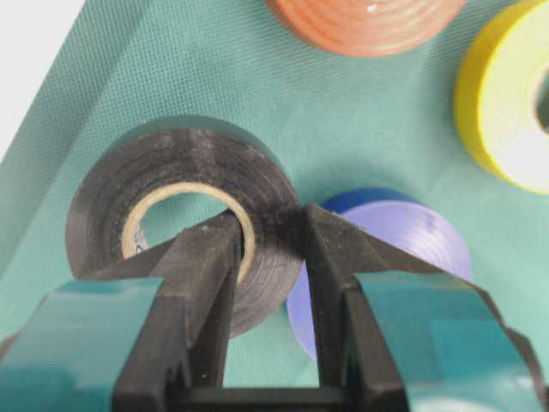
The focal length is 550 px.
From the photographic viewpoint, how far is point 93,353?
0.199ft

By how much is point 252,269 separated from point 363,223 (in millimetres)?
74

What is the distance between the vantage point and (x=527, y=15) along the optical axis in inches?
7.43

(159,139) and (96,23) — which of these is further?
(96,23)

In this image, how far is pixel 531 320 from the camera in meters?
0.09

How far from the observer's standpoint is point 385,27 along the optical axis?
180 mm

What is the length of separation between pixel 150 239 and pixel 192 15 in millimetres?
81

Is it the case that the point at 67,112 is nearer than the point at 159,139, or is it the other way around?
the point at 159,139

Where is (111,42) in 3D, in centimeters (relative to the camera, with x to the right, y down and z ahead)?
(-5.2, -5.3, 18.3)

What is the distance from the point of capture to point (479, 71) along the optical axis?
0.645ft

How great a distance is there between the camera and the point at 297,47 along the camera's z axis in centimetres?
19.5

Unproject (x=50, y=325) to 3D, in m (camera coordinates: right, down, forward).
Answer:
(-0.027, 0.015, 0.067)

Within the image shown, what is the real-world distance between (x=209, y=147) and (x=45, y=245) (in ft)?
0.34

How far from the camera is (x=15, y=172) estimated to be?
0.19 m

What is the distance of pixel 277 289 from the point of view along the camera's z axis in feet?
0.47

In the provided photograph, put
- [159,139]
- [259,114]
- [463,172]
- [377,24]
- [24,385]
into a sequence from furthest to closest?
[463,172] > [259,114] > [377,24] > [159,139] > [24,385]

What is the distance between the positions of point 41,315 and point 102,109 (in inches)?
5.17

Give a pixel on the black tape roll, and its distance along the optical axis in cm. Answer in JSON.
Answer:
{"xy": [185, 220], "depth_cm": 20.7}
